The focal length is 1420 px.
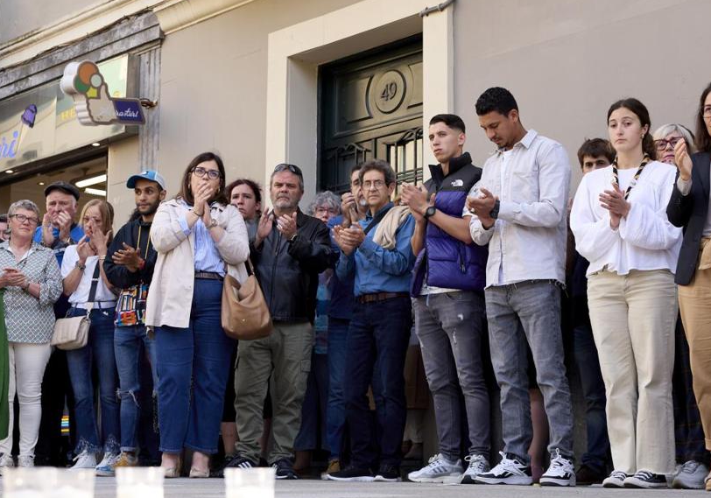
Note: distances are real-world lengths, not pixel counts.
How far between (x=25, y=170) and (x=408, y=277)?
7231 millimetres

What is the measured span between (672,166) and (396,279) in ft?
6.14

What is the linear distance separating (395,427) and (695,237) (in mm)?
2345

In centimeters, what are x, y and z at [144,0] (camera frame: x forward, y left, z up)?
(1351, 201, 238)

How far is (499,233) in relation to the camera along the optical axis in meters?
7.81

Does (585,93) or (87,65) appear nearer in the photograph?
(585,93)

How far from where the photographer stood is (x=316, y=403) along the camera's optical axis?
30.3 feet

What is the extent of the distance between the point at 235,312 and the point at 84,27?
21.8ft

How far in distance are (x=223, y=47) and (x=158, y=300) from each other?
4.64m

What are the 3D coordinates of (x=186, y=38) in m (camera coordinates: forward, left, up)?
(13.09, 1.56, 1.95)

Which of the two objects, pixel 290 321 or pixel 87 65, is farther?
pixel 87 65

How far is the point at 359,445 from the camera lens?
8524mm

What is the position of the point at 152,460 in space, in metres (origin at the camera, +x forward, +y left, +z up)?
(9.58, 1.38, -1.44)

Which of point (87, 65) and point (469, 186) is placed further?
point (87, 65)

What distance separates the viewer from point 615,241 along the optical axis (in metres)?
7.32

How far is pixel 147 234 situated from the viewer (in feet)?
30.3

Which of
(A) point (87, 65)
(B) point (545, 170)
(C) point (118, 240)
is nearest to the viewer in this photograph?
(B) point (545, 170)

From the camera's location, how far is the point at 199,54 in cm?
1296

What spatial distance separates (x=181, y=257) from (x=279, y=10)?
4212mm

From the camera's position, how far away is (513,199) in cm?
780

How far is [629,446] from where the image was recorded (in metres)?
7.21

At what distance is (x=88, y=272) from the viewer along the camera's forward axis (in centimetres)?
990

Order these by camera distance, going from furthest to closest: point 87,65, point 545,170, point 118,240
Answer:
1. point 87,65
2. point 118,240
3. point 545,170
